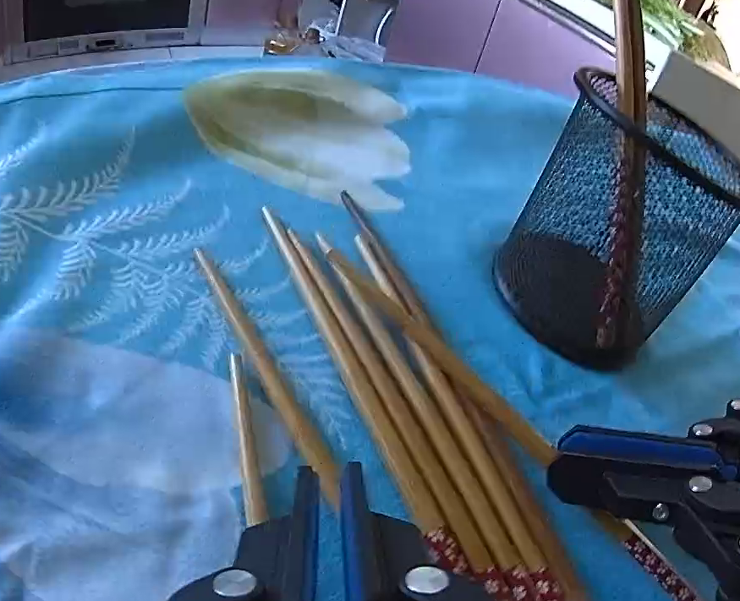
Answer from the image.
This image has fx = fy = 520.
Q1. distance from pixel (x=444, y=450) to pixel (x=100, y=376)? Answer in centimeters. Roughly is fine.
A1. Close to 11 centimeters.

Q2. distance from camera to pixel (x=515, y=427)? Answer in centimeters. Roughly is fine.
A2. Roughly 17 centimeters from the viewpoint.

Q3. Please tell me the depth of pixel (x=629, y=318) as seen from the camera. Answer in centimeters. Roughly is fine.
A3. The camera is 20 centimeters from pixel (x=629, y=318).

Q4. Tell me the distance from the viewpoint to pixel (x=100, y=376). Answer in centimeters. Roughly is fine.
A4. Pixel (x=100, y=376) sits about 15 centimeters away.

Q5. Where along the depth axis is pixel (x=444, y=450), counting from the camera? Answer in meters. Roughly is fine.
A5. I'd estimate 0.16 meters.

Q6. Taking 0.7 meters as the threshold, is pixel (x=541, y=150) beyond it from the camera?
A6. no

